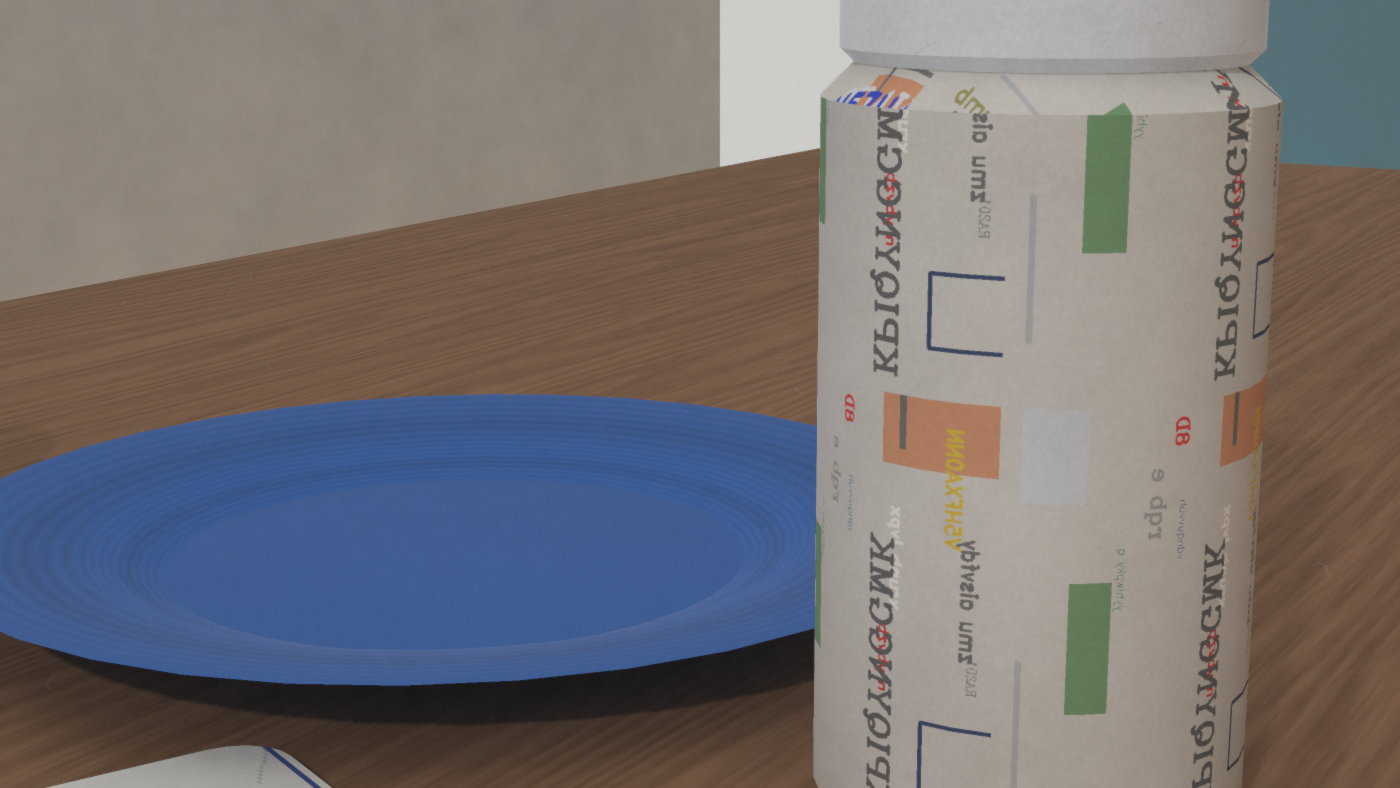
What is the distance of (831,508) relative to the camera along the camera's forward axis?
0.973 feet

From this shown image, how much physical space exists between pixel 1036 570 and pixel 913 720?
0.029 metres

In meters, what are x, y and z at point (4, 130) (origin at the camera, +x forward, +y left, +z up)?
(0.896, 0.305, 0.116)

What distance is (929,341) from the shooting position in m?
0.274

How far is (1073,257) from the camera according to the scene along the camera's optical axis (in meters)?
0.266

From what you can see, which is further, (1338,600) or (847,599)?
(1338,600)

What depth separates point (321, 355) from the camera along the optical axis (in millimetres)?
661

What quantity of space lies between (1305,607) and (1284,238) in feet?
1.730

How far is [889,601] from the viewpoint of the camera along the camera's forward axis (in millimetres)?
286

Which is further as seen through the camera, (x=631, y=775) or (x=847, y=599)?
(x=631, y=775)

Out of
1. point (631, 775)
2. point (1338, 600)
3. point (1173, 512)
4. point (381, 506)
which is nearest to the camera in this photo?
point (1173, 512)

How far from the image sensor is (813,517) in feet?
1.420

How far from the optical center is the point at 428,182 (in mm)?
1150

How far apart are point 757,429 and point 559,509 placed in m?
0.059

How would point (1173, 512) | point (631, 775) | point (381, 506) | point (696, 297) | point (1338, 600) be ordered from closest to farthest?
point (1173, 512), point (631, 775), point (1338, 600), point (381, 506), point (696, 297)

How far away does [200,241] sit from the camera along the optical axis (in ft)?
3.294

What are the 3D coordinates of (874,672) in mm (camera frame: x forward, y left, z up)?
(291, -25, -40)

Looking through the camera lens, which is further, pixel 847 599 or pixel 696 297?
pixel 696 297

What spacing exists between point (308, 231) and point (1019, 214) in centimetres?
84.4

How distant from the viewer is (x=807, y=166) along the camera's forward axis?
1.193 m

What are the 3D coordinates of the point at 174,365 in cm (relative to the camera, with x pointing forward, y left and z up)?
(64.6, 16.6, 0.9)

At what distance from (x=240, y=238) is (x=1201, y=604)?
81.0 centimetres

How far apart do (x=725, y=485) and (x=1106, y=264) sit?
209 mm
